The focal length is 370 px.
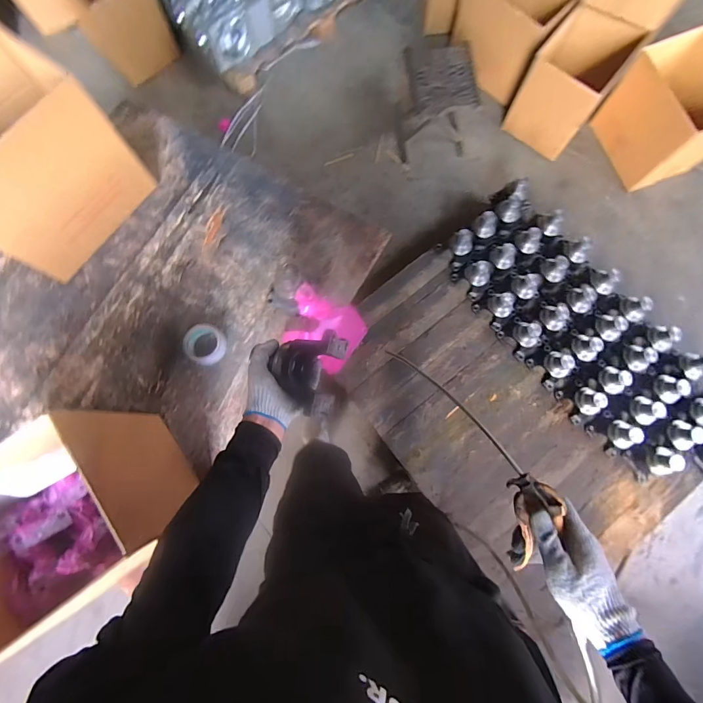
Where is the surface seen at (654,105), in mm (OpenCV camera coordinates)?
(1075, -875, 1307)

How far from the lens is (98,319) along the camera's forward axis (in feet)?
3.289

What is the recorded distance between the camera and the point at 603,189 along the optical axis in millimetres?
1509

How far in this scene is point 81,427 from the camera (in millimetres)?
653

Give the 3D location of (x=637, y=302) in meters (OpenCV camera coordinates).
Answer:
(0.933, -0.159, 1.198)

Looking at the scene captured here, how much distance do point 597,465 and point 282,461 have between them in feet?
3.458

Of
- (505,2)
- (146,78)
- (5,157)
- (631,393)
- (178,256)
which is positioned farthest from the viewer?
(146,78)

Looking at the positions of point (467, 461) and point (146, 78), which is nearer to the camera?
point (467, 461)

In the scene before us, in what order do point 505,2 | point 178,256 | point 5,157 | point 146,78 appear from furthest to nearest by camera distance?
point 146,78 > point 505,2 > point 178,256 > point 5,157

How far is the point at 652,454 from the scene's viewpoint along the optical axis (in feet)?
3.710

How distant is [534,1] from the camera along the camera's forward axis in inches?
54.42

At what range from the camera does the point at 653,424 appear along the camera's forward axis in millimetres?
1138

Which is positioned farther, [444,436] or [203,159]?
[444,436]

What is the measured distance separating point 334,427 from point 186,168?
94.9 centimetres

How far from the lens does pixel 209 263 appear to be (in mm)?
1017

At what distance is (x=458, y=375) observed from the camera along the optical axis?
4.258 feet

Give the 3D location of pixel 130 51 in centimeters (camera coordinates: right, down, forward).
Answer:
(-92.2, -125.0, 153.3)

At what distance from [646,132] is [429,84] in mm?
821

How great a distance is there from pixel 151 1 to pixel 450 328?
1.737 metres

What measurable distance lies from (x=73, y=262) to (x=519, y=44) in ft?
5.648

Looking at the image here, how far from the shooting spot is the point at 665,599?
118.4cm

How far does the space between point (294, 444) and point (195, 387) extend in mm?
502

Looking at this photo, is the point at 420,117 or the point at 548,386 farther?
the point at 420,117
